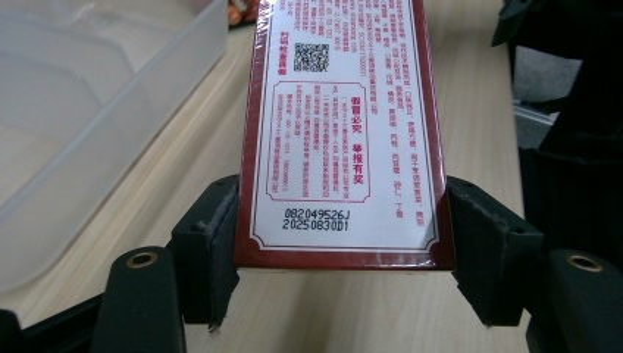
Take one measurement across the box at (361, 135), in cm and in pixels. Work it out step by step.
Actual size ~ 5.1 cm
Endpoints: (246, 135), (438, 135)
Size in the image = 438 - 246 = 192 px
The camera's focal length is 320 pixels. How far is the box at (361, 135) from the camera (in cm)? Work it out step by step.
Depth = focal length * actual size / size in the image = 320 * 5.1 / 192 = 8.5 cm
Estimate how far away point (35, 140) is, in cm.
18.7
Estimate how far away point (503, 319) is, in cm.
6.7
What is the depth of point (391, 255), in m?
0.07
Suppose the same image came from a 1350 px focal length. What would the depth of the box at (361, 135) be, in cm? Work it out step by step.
Depth = focal length * actual size / size in the image = 1350 * 5.1 / 192 = 35.9 cm
